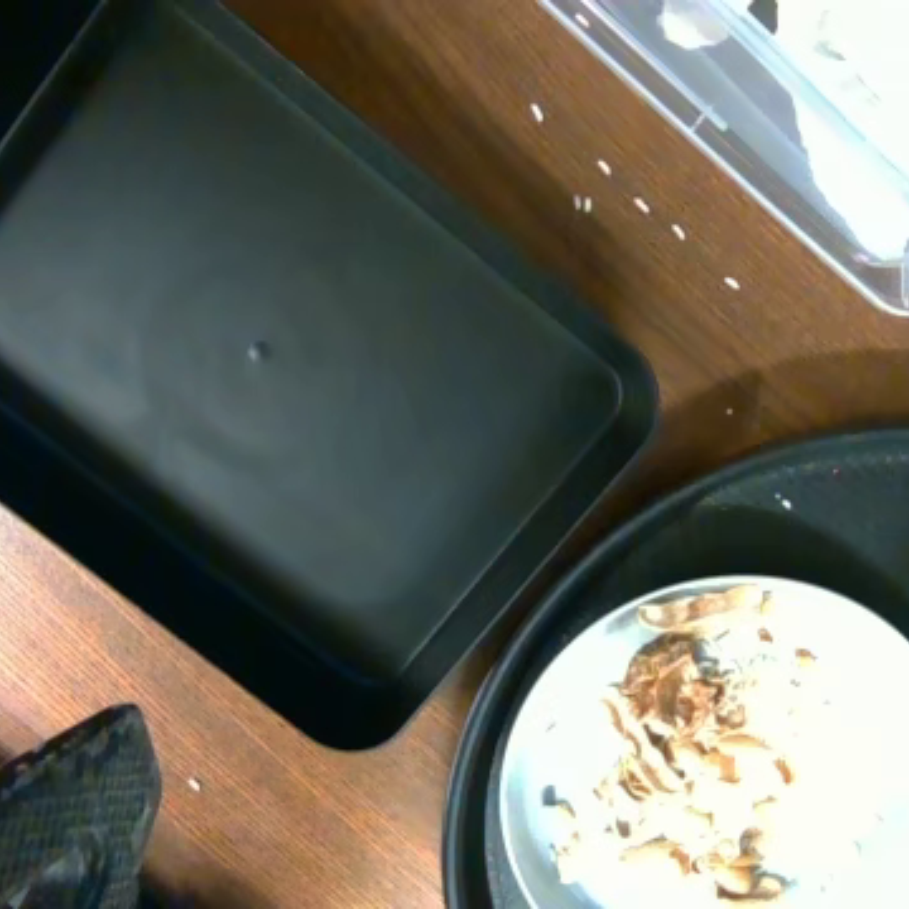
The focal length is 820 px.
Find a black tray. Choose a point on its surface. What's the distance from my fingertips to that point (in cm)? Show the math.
Where the fingertips would meet: at (551, 746), depth: about 9.5 cm
Black tray: at (135, 279), depth: about 32.3 cm
Forward = object depth - fingertip depth = 32.3 - 9.5 = 22.8 cm
Right of the fingertips: about -16.7 cm
Down from the fingertips: about -10.4 cm
Total distance = sqrt(forward^2 + right^2 + down^2) = sqrt(22.8^2 + (-16.7)^2 + (-10.4)^2) = 30.1 cm
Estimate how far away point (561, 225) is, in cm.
32.0
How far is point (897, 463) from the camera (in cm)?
32.8
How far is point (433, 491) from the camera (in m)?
0.333
